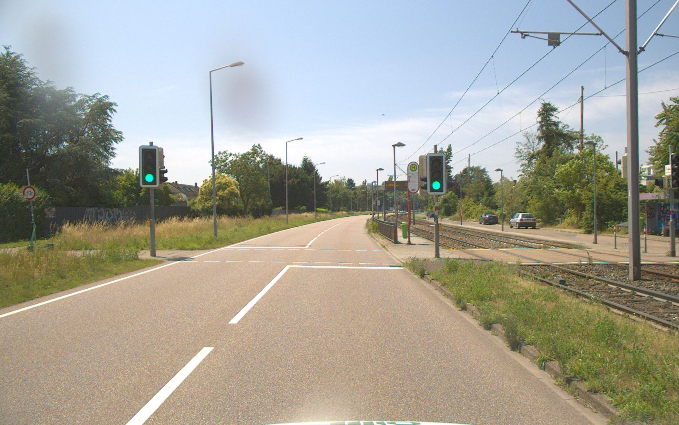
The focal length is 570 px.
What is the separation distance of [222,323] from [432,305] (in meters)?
3.60

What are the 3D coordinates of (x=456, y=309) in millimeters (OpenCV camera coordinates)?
(1770, 1526, 9085)

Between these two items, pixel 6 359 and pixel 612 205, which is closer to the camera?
pixel 6 359

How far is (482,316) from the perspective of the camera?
26.1 feet

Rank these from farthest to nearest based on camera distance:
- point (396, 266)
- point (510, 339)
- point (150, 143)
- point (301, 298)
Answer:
1. point (150, 143)
2. point (396, 266)
3. point (301, 298)
4. point (510, 339)

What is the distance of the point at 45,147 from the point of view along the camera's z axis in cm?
4139

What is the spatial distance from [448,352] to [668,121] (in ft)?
97.1

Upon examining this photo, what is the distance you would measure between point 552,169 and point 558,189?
22.7 feet

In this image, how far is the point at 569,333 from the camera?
5888mm

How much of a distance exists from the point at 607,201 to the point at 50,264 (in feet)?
123

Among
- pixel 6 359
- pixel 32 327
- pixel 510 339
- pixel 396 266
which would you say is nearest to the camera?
pixel 6 359

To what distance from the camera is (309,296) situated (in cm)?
1053

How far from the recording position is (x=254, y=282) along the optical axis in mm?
12543

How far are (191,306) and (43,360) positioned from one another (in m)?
3.47

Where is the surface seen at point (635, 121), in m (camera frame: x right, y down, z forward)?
(7.30, -2.10, 14.35)

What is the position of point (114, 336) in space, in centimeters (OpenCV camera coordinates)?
(-287, 151, 711)

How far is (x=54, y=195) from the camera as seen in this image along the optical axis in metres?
36.5

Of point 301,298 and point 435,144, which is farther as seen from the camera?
point 435,144

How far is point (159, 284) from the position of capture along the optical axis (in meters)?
12.1

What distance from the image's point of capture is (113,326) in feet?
24.8

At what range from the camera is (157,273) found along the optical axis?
14332mm

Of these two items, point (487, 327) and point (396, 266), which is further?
point (396, 266)

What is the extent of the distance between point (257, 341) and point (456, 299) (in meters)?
4.53
